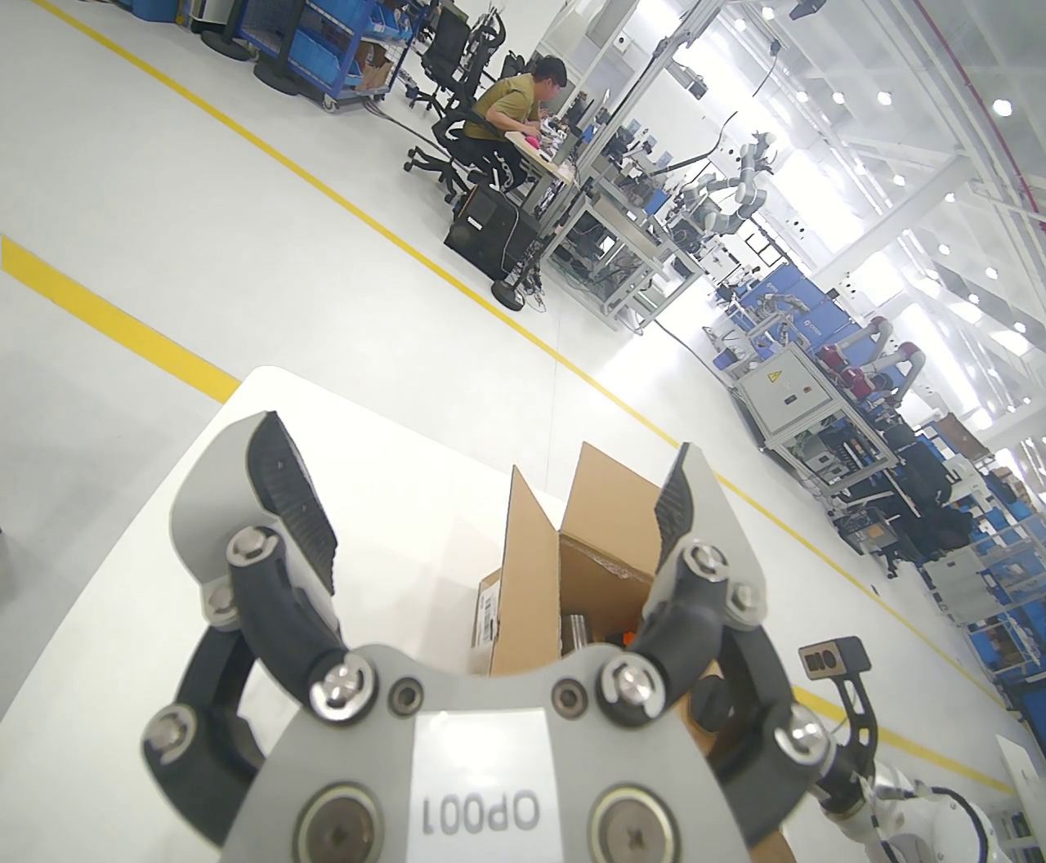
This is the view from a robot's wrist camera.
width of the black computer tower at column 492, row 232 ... 48.9 cm.
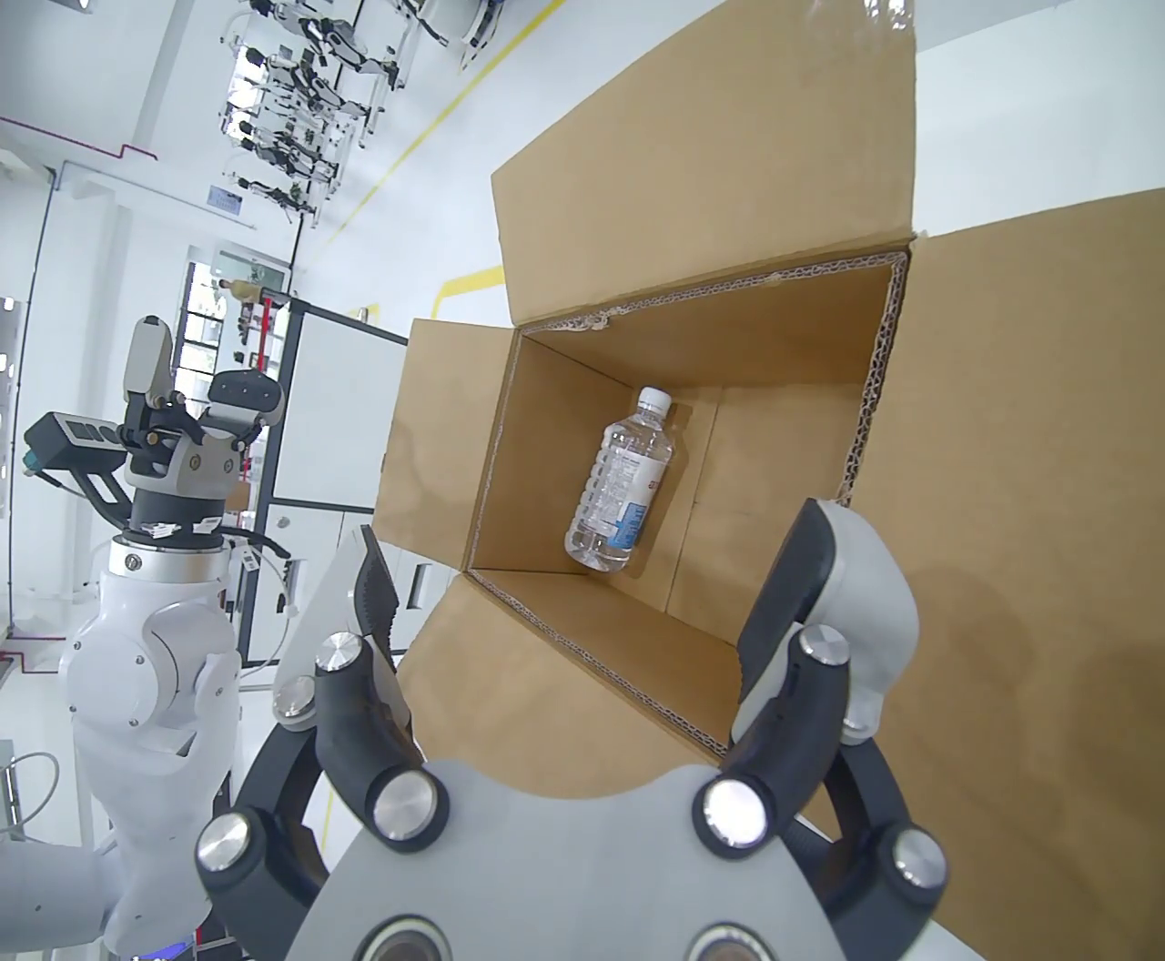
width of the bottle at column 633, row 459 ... 6.3 cm.
